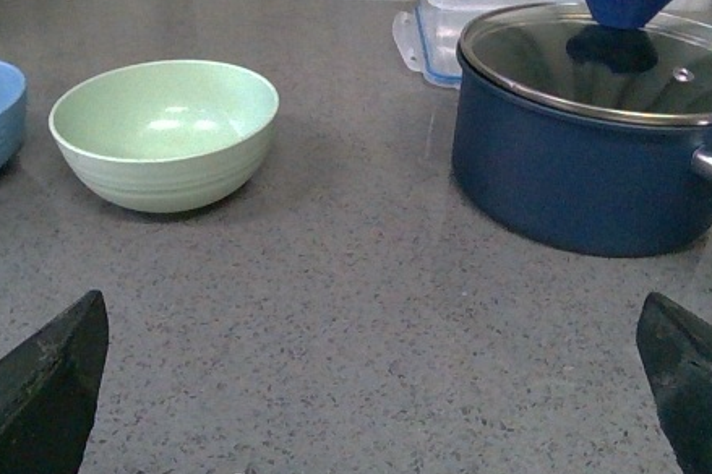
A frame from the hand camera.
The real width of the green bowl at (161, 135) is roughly 125 millimeters.
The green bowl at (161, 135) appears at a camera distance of 444 millimeters.
